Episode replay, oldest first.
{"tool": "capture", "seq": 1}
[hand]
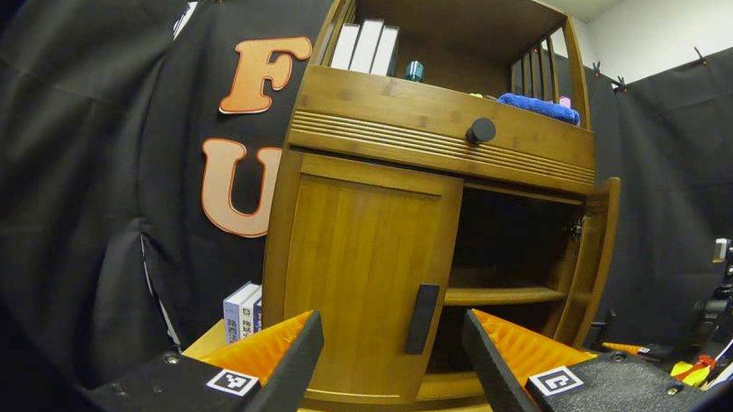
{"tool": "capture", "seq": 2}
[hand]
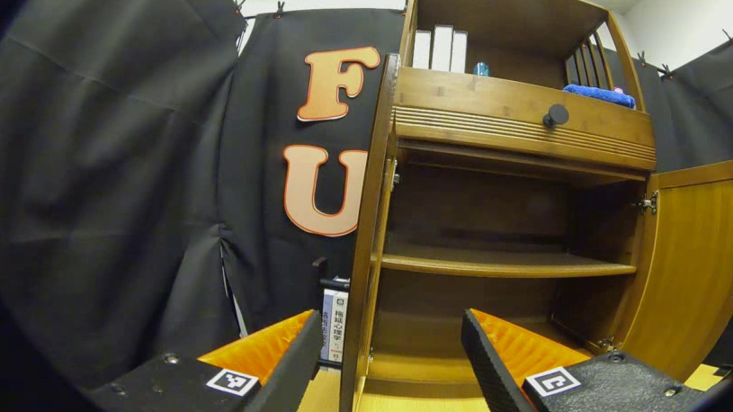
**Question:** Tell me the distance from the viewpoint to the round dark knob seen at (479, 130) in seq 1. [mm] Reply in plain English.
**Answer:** 371 mm, roughly.

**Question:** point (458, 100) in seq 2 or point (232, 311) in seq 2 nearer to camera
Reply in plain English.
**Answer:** point (458, 100) in seq 2

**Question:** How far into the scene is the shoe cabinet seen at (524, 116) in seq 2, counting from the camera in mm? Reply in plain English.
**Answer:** Roughly 409 mm from the viewpoint.

